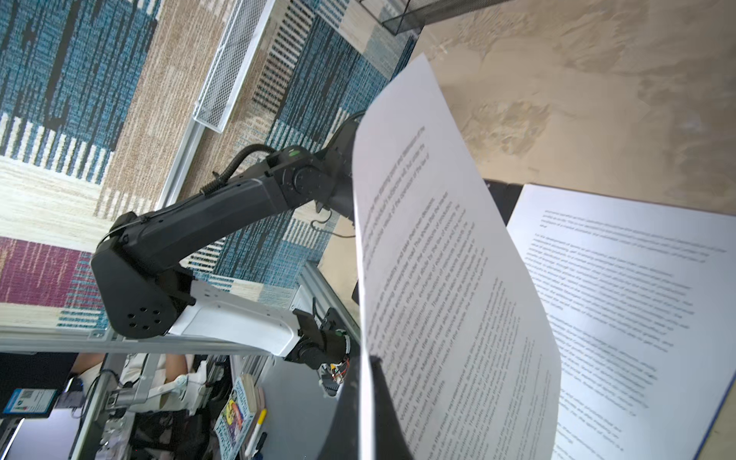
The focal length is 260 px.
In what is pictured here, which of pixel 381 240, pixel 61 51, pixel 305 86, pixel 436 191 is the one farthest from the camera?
pixel 305 86

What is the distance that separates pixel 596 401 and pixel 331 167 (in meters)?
0.398

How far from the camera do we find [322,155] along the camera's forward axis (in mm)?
405

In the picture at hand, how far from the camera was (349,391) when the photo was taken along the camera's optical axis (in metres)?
0.076

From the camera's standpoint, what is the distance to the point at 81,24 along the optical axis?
1.491 feet

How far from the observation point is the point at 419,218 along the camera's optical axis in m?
0.115

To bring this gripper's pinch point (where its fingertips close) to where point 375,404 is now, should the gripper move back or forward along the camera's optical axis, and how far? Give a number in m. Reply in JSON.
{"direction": "back", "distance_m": 0.024}

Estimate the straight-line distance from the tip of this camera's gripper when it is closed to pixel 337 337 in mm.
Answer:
496

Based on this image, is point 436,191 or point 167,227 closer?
point 436,191

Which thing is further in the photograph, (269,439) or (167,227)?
(269,439)

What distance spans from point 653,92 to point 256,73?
69.2 centimetres

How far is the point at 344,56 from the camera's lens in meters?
0.691

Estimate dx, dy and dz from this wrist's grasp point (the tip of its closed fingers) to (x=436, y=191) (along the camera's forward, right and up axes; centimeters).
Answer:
(3.2, 3.6, 6.7)

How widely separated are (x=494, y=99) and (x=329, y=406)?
66.8 cm

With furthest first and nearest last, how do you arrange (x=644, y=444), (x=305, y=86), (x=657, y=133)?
(x=305, y=86) > (x=657, y=133) > (x=644, y=444)

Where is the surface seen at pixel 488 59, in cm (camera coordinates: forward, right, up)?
(50.0, 24.0, 30.6)

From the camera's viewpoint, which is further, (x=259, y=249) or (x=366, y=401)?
(x=259, y=249)

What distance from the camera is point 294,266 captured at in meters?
0.826

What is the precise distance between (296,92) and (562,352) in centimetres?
71.1

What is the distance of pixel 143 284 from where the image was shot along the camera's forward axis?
0.986 feet

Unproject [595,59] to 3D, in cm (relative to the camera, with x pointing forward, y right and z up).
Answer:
(35.6, 31.8, 21.7)

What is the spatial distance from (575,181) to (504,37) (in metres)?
0.315

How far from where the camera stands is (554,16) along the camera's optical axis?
1.376 feet

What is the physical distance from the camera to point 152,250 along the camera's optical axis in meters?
0.305

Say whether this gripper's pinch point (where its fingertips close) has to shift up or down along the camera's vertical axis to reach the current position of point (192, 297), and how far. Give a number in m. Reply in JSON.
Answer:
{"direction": "down", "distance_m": 0.038}

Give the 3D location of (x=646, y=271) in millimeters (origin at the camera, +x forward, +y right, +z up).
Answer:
(266, 290, -42)

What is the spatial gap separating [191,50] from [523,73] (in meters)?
0.642
